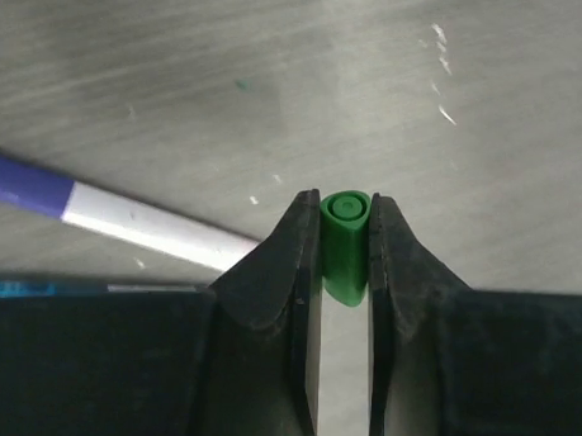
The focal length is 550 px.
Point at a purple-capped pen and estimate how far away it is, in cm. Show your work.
Position in the image: (5, 180)
Edge pixels: (97, 233), (110, 193)
Size in the image = sqrt((110 - 97)^2 + (233 - 193)^2) = 42 px
True size ≈ 1.3 cm
Depth = focal length * true size / size in the image = 550 * 1.3 / 42 = 17.0 cm
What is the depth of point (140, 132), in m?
0.172
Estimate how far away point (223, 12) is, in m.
0.165
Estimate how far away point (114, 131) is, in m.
0.169
